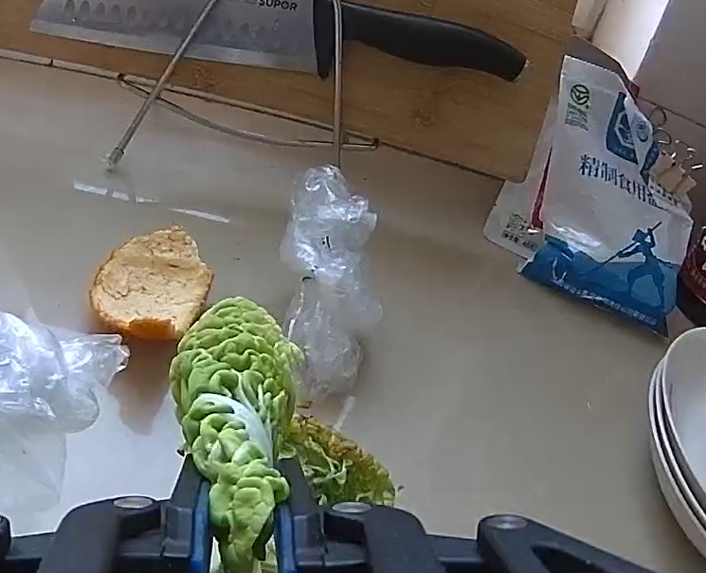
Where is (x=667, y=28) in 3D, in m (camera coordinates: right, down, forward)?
(0.242, -0.192, 0.470)

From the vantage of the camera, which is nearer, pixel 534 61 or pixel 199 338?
pixel 199 338

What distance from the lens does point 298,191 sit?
0.35 m

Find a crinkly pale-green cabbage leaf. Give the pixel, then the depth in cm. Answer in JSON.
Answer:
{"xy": [239, 419], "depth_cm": 14.0}

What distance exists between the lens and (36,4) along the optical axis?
37.9cm

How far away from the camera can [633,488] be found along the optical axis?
0.35m

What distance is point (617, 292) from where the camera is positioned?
44.4 centimetres

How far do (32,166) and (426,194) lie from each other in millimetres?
269

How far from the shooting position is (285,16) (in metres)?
0.39

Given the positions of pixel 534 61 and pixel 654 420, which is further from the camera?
pixel 534 61

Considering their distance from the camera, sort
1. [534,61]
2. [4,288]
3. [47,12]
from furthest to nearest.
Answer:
[534,61] > [47,12] > [4,288]

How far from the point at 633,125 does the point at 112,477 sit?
38.7cm

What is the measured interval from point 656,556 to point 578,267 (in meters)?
0.19

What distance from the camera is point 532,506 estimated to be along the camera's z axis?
319mm

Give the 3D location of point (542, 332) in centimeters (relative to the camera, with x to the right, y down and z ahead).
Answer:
(11.6, 2.7, 42.1)

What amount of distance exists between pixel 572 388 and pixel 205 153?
27.6 centimetres

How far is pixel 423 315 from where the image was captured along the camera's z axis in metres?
0.40

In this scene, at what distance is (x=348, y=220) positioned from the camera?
339mm
